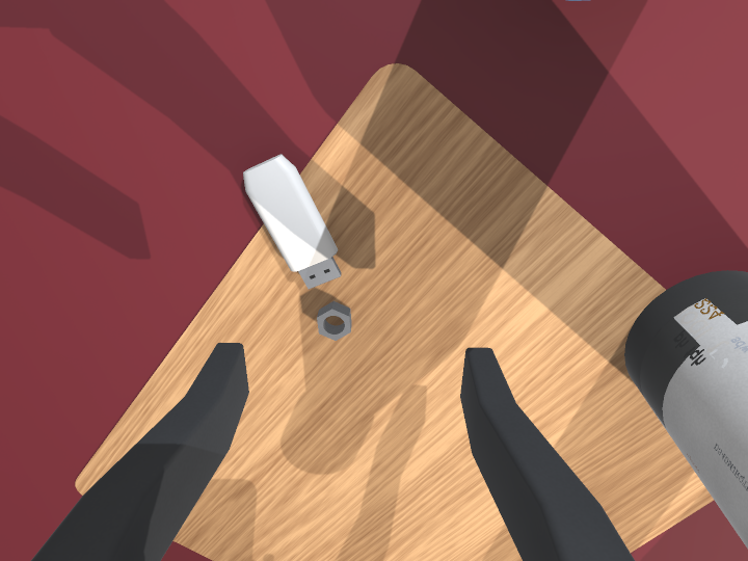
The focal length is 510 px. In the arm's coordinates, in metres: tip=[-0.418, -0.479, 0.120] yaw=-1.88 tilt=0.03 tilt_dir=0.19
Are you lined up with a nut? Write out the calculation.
Nut: pixel (335, 329)
Going straight down, the gripper lands at: (360, 315)
Error right in the picture: about -0.010 m
Error up in the picture: about -0.005 m
Picture right, in the arm's axes = (cos(yaw), sin(yaw)) = (cos(-1.88), sin(-1.88)) = (-0.304, -0.953)
Picture up, in the arm's axes = (-sin(yaw), cos(yaw)) = (0.953, -0.304)
Move = error right * picture right + error up * picture up = -0.010 * (-0.304, -0.953) + (-0.005) * (0.953, -0.304) = (-0.002, 0.011) m
New position = tip + move = (-0.418, -0.479) + (-0.002, 0.011) = (-0.420, -0.468) m
Distance to move = sqrt((-0.002)^2 + 0.011^2) = 0.011 m
Lined up (within 0.02 m)? 0.011 < 0.02, so yes
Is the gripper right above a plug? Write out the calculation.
Plug: pixel (292, 219)
Going straight down, the gripper lands at: (360, 315)
Error right in the picture: about -0.024 m
Error up in the picture: about 0.044 m
Picture right, in the arm's axes = (cos(yaw), sin(yaw)) = (cos(-1.88), sin(-1.88)) = (-0.304, -0.953)
Picture up, in the arm's axes = (-sin(yaw), cos(yaw)) = (0.953, -0.304)
Move = error right * picture right + error up * picture up = -0.024 * (-0.304, -0.953) + 0.044 * (0.953, -0.304) = (0.049, 0.009) m
New position = tip + move = (-0.418, -0.479) + (0.049, 0.009) = (-0.369, -0.470) m
Distance to move = sqrt(0.049^2 + 0.009^2) = 0.050 m
Lined up (within 0.02 m)? 0.050 >= 0.02, so no
